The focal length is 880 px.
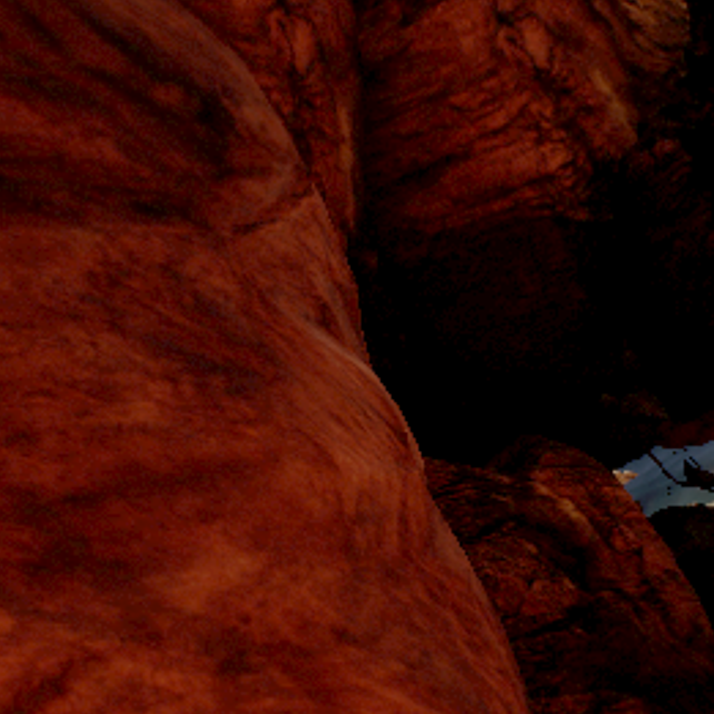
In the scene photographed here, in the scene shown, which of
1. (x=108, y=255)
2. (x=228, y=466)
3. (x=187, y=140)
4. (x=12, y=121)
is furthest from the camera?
(x=187, y=140)

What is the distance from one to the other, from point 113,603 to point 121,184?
16.3 ft

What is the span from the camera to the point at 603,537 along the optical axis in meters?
15.4

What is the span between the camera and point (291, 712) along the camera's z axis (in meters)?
6.60

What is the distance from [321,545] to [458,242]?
12303 millimetres

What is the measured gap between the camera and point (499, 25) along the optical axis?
1880cm

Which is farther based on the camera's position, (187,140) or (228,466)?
(187,140)

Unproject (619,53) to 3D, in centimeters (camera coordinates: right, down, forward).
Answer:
(603, -675, 2017)

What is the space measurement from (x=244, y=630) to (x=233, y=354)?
2.77 meters

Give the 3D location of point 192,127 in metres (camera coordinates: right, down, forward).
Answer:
(-1.95, -2.74, 11.37)

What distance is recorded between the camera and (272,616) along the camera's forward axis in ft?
23.7

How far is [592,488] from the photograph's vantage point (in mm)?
16293

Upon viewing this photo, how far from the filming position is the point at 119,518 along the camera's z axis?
708 centimetres

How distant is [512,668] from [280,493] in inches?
135

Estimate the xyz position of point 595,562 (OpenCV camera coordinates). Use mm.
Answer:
(4274, 3697, 14965)

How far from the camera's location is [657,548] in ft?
51.6

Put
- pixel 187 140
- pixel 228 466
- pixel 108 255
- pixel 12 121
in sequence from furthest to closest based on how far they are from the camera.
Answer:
pixel 187 140, pixel 12 121, pixel 108 255, pixel 228 466

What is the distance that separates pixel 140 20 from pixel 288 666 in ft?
28.4

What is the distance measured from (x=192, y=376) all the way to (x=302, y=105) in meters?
10.9

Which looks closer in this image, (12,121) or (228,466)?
(228,466)

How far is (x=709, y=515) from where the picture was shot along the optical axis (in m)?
29.0

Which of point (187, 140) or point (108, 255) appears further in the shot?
point (187, 140)

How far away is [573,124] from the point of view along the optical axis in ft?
62.2
